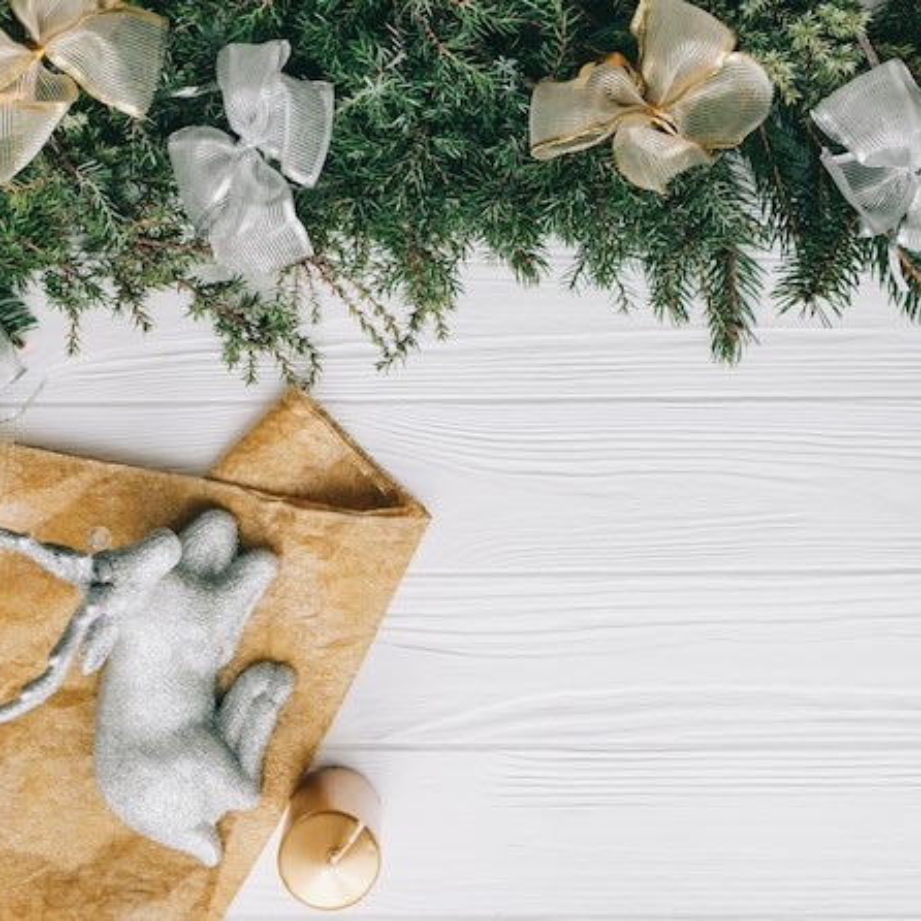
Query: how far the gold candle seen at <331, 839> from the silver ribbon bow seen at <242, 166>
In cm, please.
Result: 28.1 cm.
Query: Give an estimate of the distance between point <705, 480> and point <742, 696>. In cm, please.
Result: 10.3 cm.
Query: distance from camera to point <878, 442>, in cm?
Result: 60.4 cm.
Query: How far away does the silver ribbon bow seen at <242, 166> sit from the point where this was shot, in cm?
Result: 49.4 cm.
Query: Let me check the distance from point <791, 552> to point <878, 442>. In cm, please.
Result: 6.4 cm.
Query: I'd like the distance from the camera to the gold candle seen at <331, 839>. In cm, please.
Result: 56.0 cm.
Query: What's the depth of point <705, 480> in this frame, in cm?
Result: 60.6 cm.
